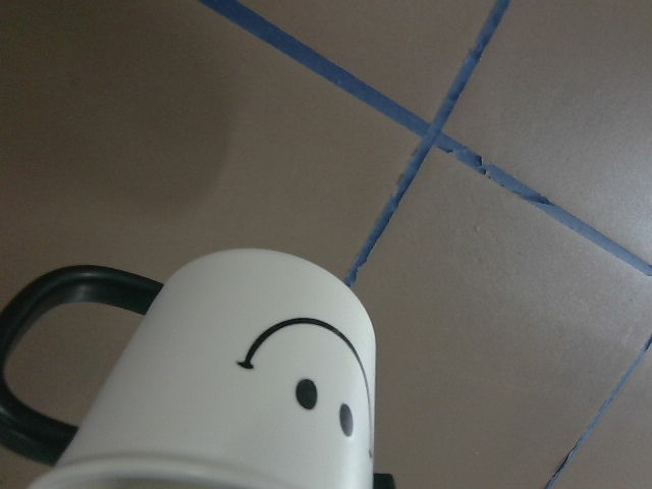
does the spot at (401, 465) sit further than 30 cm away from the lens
Yes
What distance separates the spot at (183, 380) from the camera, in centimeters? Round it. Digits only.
11
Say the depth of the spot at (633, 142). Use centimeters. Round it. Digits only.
38
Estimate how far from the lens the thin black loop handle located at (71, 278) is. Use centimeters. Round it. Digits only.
15
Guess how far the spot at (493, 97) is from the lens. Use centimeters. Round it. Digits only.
32
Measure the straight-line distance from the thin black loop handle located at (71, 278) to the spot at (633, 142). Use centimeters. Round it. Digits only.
42
